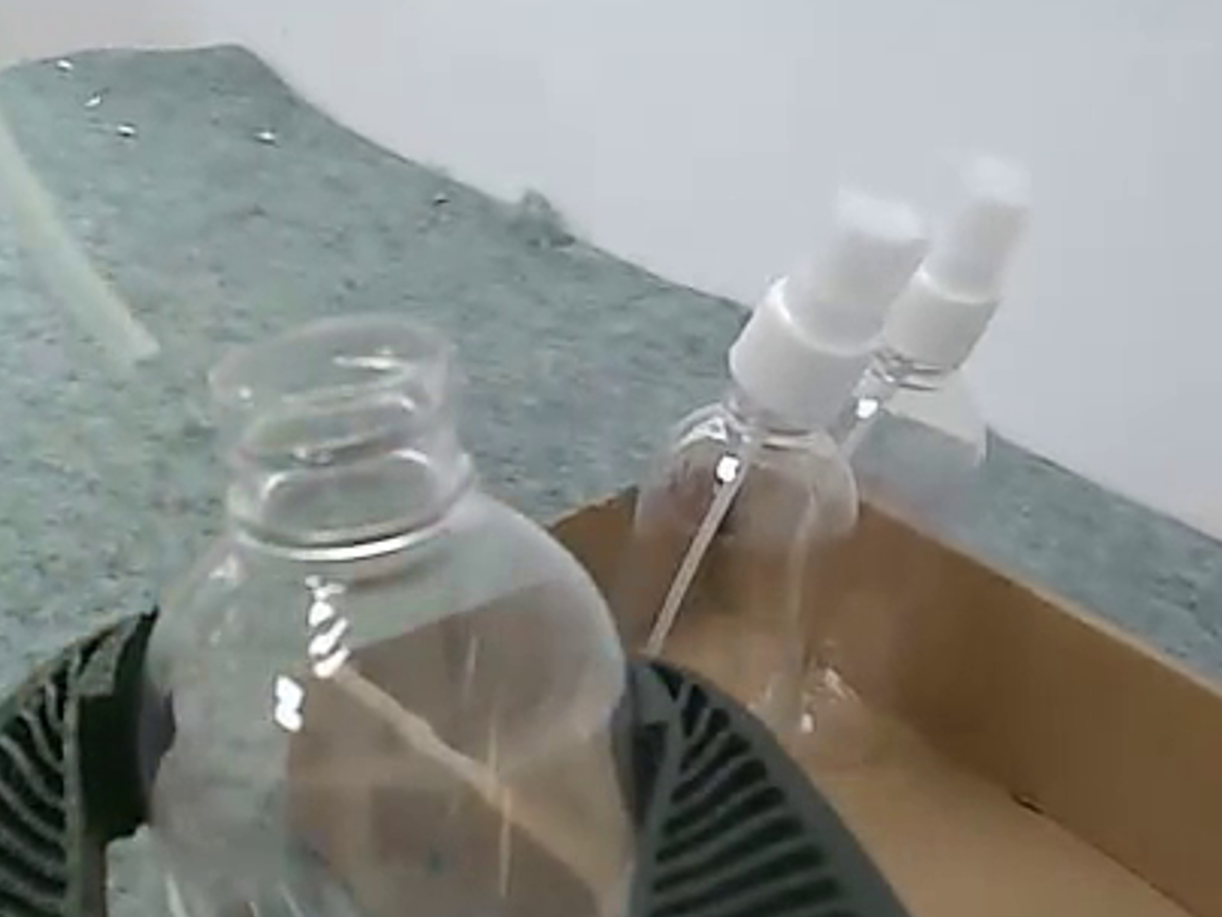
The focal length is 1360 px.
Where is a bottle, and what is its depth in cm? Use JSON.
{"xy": [391, 803], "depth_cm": 11.4}
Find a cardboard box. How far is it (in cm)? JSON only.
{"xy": [1111, 845], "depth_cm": 31.2}
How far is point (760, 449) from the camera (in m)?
0.257
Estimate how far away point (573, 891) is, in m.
0.118
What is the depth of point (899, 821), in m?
0.317
